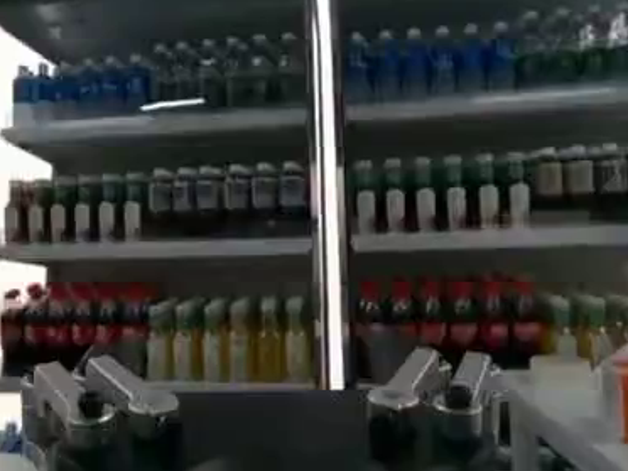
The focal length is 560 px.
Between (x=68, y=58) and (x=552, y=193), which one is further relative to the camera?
(x=68, y=58)

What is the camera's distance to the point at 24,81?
1.563m

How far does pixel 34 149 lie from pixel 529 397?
1.471 meters

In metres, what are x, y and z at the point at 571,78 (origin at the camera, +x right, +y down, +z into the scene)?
(0.646, -0.398, 1.495)

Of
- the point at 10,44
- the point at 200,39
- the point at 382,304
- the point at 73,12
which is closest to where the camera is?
the point at 382,304

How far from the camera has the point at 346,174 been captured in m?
1.336

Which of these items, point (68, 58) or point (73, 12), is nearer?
point (73, 12)

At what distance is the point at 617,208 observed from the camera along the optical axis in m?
1.460

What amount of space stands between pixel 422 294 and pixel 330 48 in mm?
634

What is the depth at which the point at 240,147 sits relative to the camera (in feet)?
5.372

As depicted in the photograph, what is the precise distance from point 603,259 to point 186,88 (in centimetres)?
129.0

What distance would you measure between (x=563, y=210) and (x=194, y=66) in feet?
3.382

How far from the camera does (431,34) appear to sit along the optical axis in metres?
1.525

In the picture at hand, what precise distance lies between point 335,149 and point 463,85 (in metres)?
0.443

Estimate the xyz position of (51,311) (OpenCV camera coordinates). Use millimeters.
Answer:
(-712, 207, 1442)

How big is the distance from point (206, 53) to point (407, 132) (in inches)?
23.60

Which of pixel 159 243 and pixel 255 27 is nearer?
pixel 159 243

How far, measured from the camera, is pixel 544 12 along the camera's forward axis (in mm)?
1518

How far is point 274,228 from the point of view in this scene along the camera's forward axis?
1495mm

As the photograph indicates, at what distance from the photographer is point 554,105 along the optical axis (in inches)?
55.71

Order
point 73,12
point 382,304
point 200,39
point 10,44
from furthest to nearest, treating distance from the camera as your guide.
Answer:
point 10,44, point 200,39, point 73,12, point 382,304

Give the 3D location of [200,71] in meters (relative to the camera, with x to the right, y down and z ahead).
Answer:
(-0.319, -0.456, 1.525)

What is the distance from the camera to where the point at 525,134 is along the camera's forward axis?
1.615 meters
